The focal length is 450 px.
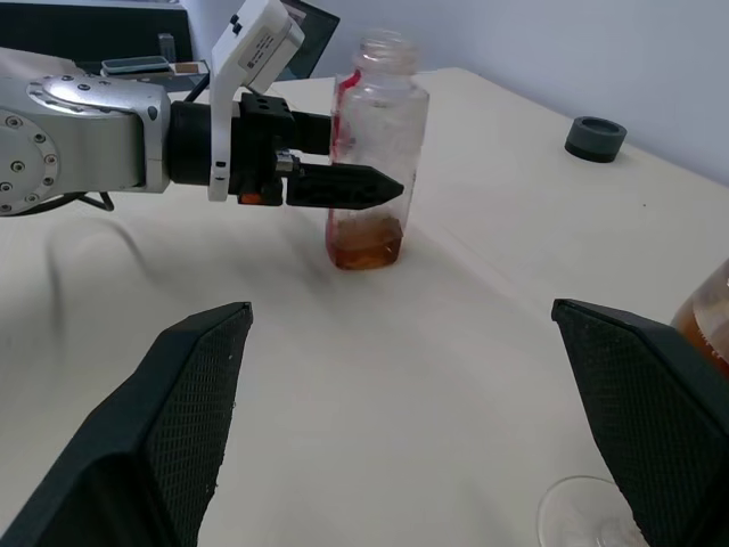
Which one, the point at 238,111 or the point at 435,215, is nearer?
the point at 238,111

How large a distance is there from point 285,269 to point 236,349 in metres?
0.24

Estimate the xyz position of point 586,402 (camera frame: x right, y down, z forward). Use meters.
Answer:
(0.046, 0.027, 0.091)

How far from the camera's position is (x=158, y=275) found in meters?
0.31

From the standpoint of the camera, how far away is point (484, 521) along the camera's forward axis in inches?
7.96

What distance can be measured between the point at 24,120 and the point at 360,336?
0.21 m

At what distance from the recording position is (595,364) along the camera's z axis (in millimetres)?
87

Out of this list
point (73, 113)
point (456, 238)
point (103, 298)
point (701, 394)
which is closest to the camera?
point (701, 394)

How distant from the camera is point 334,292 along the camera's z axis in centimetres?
31.5

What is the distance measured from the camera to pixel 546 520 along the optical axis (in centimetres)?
20.6

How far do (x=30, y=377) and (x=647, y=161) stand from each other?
2.210 ft

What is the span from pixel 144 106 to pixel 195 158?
0.122 ft

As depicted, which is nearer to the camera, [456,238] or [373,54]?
[373,54]

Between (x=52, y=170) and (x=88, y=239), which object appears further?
(x=88, y=239)

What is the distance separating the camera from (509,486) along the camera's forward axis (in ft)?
0.71

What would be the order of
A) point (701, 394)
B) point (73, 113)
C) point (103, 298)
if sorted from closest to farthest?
point (701, 394) → point (73, 113) → point (103, 298)

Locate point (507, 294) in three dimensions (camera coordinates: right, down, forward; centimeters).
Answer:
(11.0, 1.6, 33.2)

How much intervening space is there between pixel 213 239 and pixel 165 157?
98 mm

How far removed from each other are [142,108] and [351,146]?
12.2 centimetres

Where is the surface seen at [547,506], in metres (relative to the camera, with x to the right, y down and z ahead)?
(0.089, 0.111, 0.210)

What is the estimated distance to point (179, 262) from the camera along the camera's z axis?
322 mm

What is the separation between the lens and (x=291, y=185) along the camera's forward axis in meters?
0.27

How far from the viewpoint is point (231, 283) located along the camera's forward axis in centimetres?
31.0
